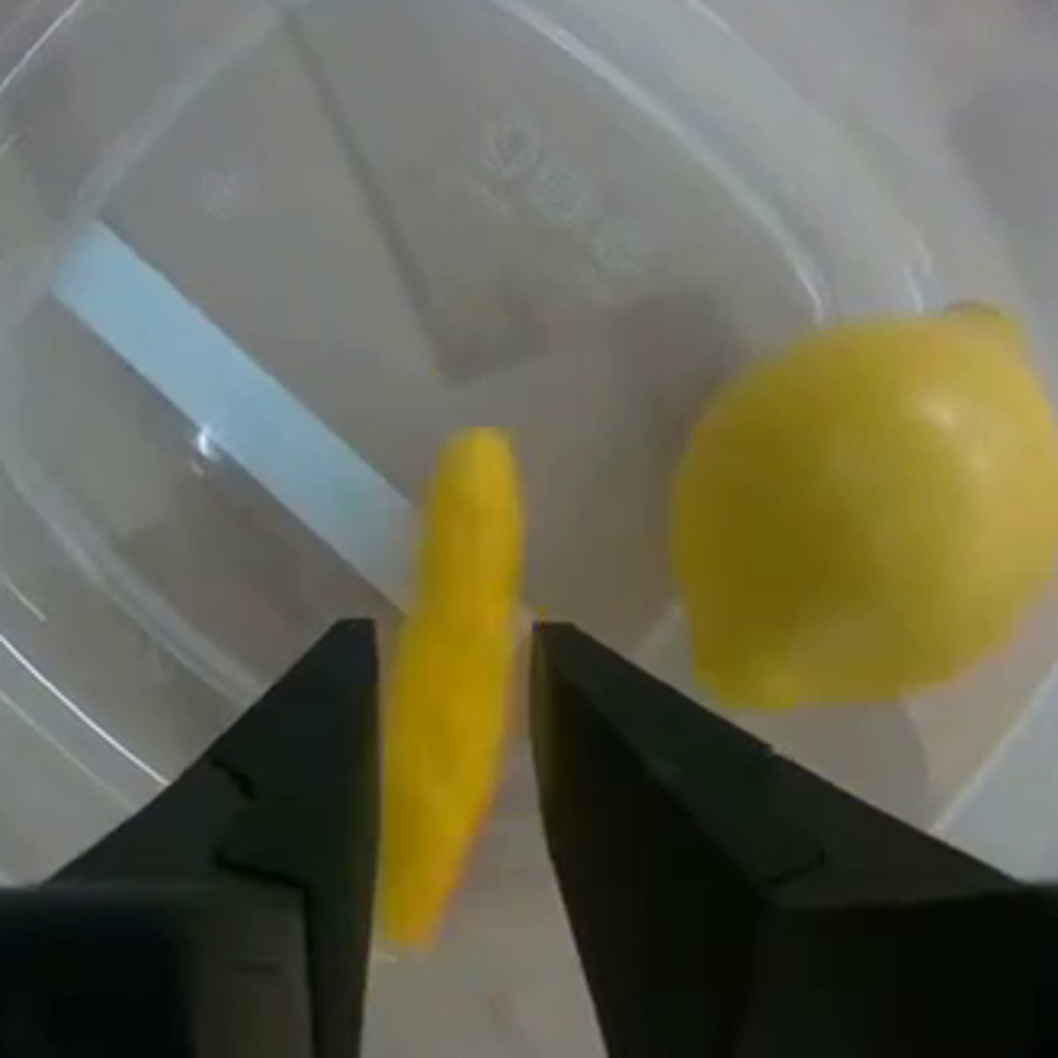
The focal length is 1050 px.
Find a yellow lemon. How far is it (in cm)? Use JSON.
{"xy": [873, 472], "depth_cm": 11.3}
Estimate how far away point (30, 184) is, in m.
0.15
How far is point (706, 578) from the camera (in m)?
0.13
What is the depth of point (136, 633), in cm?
15.4
